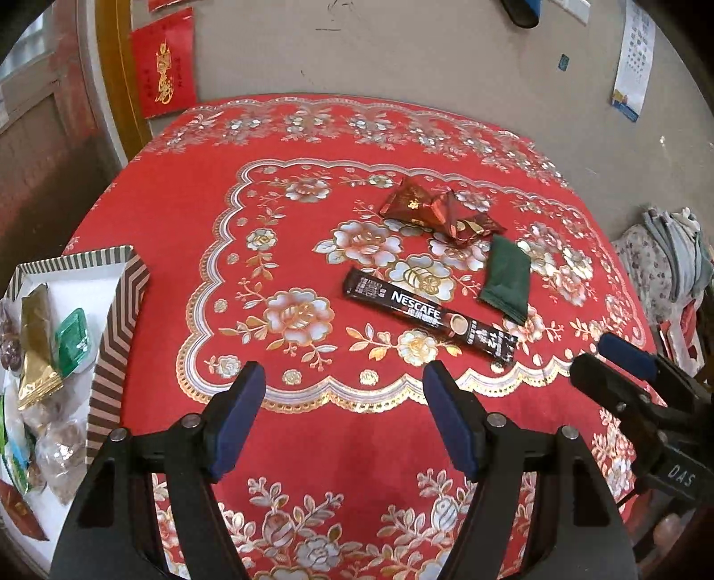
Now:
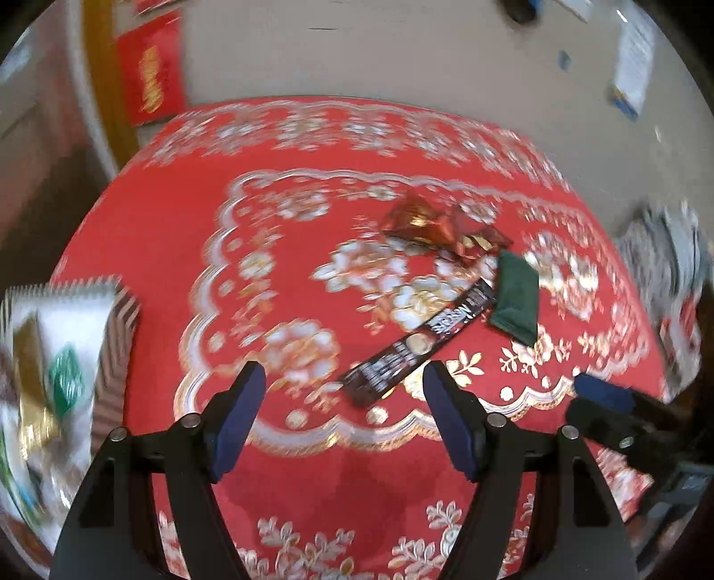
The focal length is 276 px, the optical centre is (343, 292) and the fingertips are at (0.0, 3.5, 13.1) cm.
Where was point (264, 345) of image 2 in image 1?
[265, 309]
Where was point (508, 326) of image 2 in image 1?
[498, 303]
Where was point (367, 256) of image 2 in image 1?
[365, 234]
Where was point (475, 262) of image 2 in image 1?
[467, 244]
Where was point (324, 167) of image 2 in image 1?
[327, 158]
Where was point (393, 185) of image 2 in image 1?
[393, 174]
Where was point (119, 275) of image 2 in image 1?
[131, 246]
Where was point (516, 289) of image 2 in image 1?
[507, 270]
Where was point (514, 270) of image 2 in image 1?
[505, 252]
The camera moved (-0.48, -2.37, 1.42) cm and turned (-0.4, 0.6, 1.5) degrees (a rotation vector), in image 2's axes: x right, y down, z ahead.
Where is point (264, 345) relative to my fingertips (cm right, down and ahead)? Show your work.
Match in image 1: (265, 309)
Lens distortion: small
Corrected for the turn = (265, 309) rotated by (0.4, -0.6, -1.5) degrees = (262, 309)
Disparity in y = 309 - 345 = -36 px
Pixels from centre = 309 - 292 = 17 px
Depth = (focal length · move down - pixels from centre · move ahead) / disparity = (276 · (-2.37) - 17 · 1.42) / (-36) = (-654.12 - 24.14) / (-36) = -678.26 / (-36) = 18.8 cm
Right of the camera ≈ -5.6 cm
Down from the camera ≈ 3.8 cm
Offset = (right, down, depth) - fingertips = (-5.6, 3.8, 18.8) - (0.0, 3.5, 13.1) = (-5.6, 0.3, 5.7) cm
Is that point where the fingertips would close? no
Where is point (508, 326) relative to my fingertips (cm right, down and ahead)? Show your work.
Match in image 1: (498, 303)
Lens distortion: too large to triangulate
Depth ≈ 19.7 cm
Right of the camera ≈ 13.6 cm
Down from the camera ≈ 2.8 cm
Offset = (right, down, depth) - fingertips = (13.6, 2.8, 19.7) - (0.0, 3.5, 13.1) = (13.6, -0.7, 6.6) cm
Is that point where the fingertips would close? no
